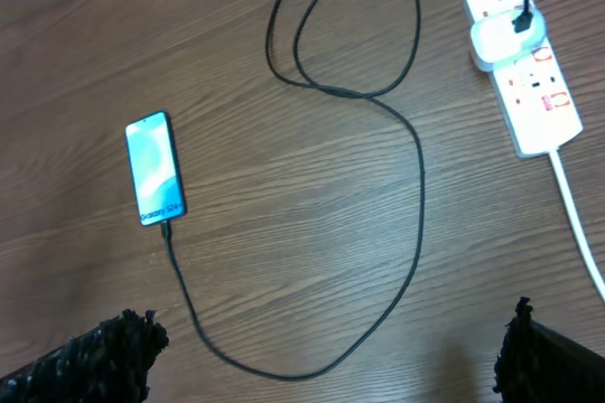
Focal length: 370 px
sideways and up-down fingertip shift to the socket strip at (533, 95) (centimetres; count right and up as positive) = 21.5, 1.2
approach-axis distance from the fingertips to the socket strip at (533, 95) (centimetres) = 32.7
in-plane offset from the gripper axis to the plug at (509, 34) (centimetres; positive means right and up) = 18.0, 7.2
